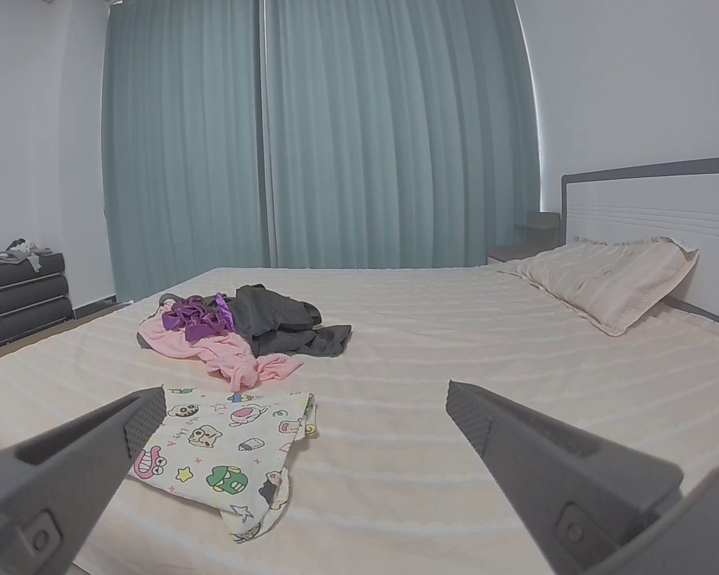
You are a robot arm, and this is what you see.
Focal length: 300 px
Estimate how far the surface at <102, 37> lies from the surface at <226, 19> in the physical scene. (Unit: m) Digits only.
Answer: 1.34
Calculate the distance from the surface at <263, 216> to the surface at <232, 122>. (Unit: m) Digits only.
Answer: 0.70
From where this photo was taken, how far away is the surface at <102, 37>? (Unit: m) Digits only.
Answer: 1.42
